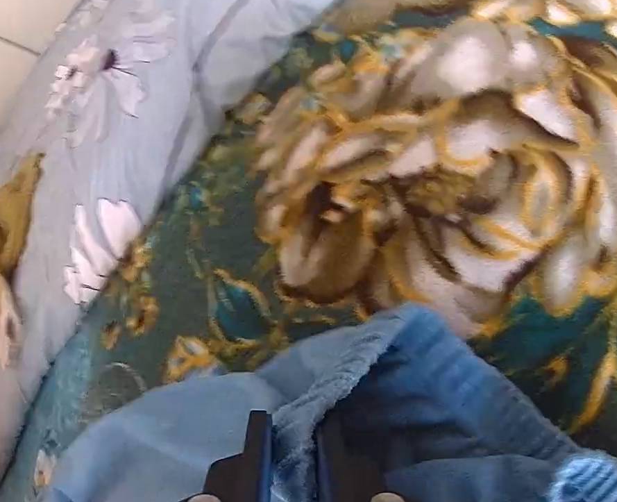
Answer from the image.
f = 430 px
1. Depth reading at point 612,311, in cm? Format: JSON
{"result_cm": 12}
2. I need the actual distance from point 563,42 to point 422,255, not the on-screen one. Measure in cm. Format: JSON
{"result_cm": 13}
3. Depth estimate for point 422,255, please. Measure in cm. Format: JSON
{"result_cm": 18}
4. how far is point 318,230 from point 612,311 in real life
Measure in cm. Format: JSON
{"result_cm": 14}
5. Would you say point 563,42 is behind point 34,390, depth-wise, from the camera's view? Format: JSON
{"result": false}
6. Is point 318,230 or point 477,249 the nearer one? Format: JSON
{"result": "point 477,249"}
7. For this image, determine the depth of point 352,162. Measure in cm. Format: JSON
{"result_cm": 21}
